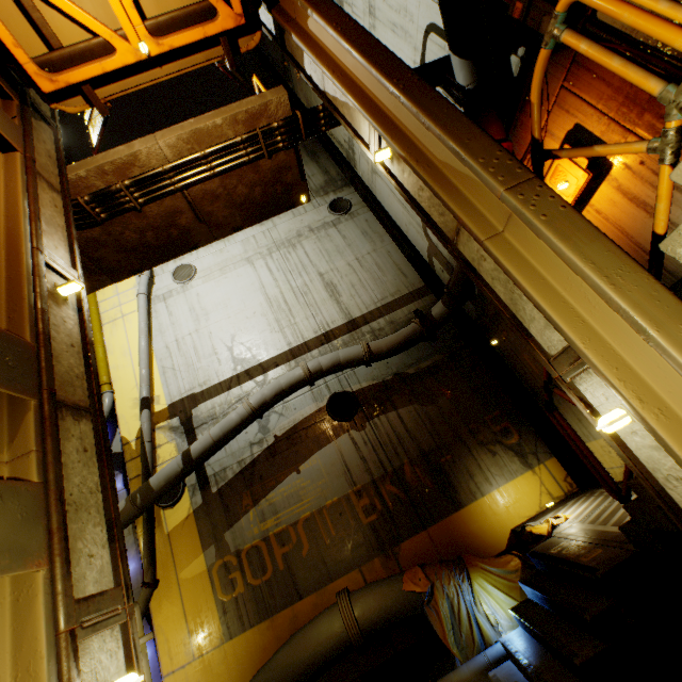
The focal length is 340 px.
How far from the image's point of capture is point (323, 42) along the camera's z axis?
379cm

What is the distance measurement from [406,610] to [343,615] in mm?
1092

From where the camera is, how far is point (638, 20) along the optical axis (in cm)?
192

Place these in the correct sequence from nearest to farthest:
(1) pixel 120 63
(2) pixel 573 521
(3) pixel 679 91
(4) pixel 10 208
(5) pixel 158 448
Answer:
(3) pixel 679 91
(4) pixel 10 208
(1) pixel 120 63
(2) pixel 573 521
(5) pixel 158 448

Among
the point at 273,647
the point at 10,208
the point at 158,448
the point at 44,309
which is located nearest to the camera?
the point at 44,309

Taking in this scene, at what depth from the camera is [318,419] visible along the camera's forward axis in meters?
8.69

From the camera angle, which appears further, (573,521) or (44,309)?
(573,521)

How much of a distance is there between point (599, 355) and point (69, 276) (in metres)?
4.53

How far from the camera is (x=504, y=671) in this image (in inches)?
185

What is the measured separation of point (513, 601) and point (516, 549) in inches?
63.6

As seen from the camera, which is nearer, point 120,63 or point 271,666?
point 120,63

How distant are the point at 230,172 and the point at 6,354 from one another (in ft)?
14.5

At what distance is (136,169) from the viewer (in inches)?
194

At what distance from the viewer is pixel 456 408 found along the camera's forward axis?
8477 millimetres

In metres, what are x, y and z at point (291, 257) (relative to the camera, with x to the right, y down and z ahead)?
(-1.61, -2.72, 11.08)

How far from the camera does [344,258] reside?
35.6ft

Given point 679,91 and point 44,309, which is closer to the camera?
point 679,91

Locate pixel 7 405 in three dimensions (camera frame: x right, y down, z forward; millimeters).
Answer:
(-2195, 425, 2248)

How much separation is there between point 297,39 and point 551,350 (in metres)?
4.39

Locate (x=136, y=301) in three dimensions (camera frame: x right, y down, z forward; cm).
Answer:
(-653, -128, 1091)

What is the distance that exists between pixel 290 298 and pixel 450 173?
8.01 metres

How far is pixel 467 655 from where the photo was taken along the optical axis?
555 centimetres

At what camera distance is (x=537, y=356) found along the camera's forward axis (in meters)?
2.76
